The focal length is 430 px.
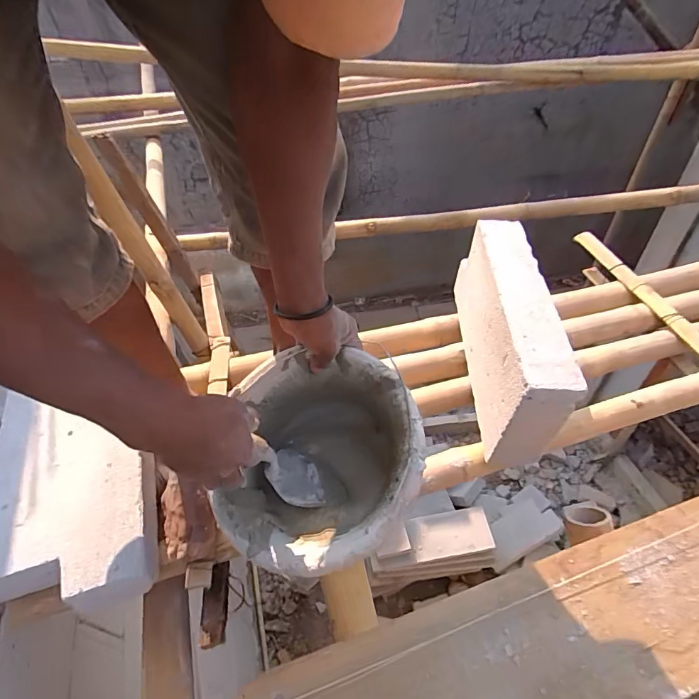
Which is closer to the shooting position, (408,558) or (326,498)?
(326,498)

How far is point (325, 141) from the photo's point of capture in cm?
40.2

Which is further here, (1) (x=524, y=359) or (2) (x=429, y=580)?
(2) (x=429, y=580)

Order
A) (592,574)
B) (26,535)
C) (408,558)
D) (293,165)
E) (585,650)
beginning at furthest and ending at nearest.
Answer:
(408,558), (26,535), (293,165), (592,574), (585,650)

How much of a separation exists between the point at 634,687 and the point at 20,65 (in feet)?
2.200

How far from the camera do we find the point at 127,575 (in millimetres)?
535

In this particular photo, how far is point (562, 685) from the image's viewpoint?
303 mm

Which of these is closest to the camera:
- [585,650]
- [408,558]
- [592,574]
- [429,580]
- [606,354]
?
[585,650]

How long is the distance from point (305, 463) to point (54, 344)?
14.91 inches

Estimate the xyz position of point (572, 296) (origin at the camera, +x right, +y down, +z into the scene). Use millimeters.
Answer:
(529, -125, 1025)

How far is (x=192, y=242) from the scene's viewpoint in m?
1.359

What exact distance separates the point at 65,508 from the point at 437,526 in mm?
2096

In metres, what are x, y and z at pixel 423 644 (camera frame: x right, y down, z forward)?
(0.055, 0.221, 0.323)

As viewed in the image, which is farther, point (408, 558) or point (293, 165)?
point (408, 558)

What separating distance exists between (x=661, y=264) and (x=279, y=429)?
2.354 meters

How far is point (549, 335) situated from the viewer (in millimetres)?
594

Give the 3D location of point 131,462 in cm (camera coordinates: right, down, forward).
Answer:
(-31.7, 16.5, 62.8)

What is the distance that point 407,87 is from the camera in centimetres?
210.8

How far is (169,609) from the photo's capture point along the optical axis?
609 mm

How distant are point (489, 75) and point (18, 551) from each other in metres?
2.428

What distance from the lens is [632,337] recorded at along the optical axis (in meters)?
0.927

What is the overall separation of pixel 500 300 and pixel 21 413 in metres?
0.766

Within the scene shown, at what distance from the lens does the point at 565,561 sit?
1.163 feet
